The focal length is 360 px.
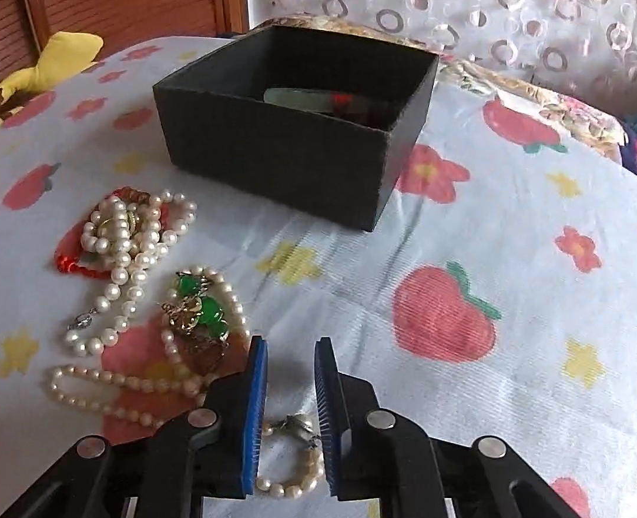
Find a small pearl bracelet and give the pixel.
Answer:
(292, 474)

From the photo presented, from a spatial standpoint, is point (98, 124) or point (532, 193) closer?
point (532, 193)

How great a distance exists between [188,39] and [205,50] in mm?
78

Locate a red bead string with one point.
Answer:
(70, 264)

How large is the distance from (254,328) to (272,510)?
0.232 feet

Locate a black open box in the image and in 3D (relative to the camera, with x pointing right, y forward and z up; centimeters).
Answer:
[292, 127], at (-1.0, 14.6, 5.5)

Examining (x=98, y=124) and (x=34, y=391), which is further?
(x=98, y=124)

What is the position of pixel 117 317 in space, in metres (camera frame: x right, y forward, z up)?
(-0.086, 0.137, -0.025)

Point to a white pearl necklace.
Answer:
(135, 240)

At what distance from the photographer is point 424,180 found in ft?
0.671

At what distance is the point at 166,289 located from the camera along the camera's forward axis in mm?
150

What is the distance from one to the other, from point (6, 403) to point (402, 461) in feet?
0.531

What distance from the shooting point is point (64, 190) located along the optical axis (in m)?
0.194

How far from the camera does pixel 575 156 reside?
9.56 inches

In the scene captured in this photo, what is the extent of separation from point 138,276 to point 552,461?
19.4 cm

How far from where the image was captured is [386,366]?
13.3 cm

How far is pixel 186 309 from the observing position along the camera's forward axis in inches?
5.47

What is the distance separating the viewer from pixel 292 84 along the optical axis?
0.257m

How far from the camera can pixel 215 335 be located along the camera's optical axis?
0.133 meters

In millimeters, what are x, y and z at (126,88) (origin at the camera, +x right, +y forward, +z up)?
(-187, 293, 170)

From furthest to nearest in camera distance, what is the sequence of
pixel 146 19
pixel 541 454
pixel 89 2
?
pixel 146 19 > pixel 89 2 > pixel 541 454
